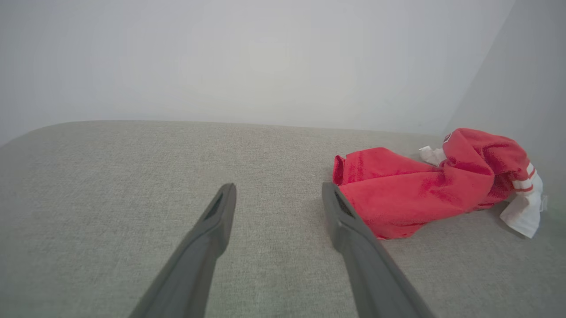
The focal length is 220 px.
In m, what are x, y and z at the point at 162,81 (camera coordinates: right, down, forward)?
(-0.260, -0.157, 0.461)

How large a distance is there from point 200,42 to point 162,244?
400 mm

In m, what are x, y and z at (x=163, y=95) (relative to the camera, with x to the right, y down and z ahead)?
(-0.265, -0.131, 0.478)

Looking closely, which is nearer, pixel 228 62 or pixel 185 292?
pixel 185 292

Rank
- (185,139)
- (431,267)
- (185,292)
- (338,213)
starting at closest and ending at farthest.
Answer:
(185,292) < (338,213) < (431,267) < (185,139)

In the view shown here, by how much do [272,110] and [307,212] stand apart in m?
0.374

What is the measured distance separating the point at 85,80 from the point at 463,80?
3.067 ft

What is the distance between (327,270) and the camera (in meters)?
0.170

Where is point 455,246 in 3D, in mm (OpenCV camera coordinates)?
(165, 88, 198)

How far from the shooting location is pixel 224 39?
43.7 centimetres

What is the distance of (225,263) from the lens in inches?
6.62

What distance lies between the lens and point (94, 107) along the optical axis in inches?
18.45

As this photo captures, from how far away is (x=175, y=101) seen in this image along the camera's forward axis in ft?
1.608

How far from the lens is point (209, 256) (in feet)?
0.230

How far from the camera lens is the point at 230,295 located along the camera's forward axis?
15.2cm

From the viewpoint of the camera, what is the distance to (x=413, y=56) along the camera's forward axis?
1.717 feet

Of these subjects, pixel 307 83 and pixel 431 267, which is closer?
pixel 431 267

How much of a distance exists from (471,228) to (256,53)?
0.459 m

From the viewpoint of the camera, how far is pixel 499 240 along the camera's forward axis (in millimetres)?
207

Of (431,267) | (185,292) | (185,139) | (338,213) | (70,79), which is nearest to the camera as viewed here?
(185,292)

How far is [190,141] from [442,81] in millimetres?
654

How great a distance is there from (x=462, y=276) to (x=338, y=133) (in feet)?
0.768

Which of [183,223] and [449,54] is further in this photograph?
[449,54]
